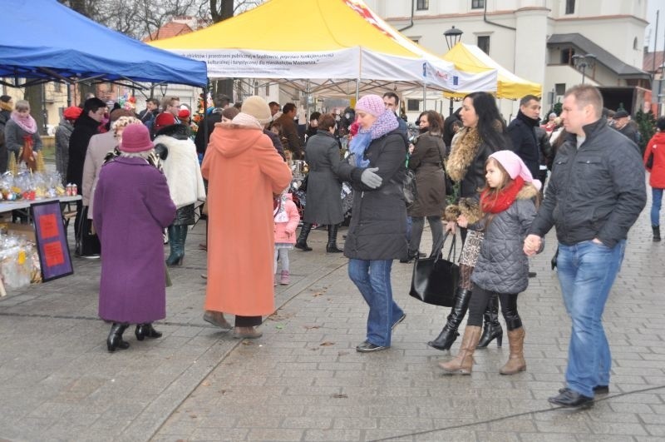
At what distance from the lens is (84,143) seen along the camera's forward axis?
9.21m

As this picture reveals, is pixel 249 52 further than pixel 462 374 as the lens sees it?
Yes

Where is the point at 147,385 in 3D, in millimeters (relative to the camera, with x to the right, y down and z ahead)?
(-1204, 1071, 4926)

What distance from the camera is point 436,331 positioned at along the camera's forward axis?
20.8 ft

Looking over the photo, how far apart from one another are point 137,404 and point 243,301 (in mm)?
1437

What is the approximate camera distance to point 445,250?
11.0 meters

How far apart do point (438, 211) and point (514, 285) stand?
480cm

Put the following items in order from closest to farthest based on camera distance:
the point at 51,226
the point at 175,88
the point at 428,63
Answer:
1. the point at 51,226
2. the point at 428,63
3. the point at 175,88

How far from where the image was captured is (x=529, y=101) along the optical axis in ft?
25.4

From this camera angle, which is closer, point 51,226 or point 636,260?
point 51,226

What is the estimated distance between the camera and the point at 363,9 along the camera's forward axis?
14188 mm

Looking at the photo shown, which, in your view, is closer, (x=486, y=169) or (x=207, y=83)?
(x=486, y=169)

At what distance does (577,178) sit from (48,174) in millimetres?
6350

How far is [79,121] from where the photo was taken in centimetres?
921

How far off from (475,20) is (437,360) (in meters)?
57.0

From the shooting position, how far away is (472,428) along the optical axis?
4277 millimetres

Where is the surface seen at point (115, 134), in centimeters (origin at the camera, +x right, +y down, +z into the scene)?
(-196, -78, 686)

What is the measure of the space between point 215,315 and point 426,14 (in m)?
58.0

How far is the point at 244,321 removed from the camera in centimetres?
600

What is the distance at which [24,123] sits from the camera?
13.0 metres

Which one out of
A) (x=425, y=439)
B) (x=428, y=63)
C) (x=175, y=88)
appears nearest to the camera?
(x=425, y=439)

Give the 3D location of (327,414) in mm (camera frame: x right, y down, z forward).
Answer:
(-27, 1148, 4504)

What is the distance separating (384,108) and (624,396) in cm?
251
